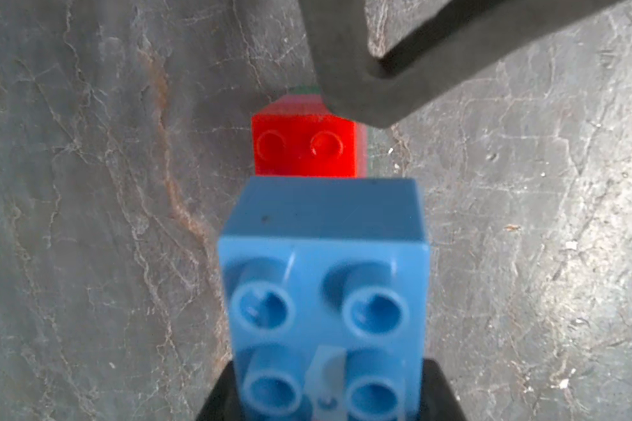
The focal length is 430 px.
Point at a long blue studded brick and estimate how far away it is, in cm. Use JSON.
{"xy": [323, 245], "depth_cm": 6.2}
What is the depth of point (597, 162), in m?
0.169
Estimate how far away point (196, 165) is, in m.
0.198
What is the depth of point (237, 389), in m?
0.072
